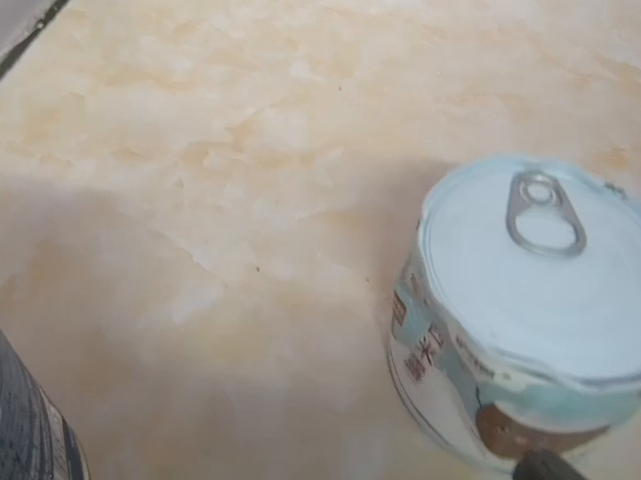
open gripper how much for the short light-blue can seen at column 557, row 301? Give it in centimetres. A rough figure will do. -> 10
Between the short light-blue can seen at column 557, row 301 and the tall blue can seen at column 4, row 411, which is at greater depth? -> short light-blue can
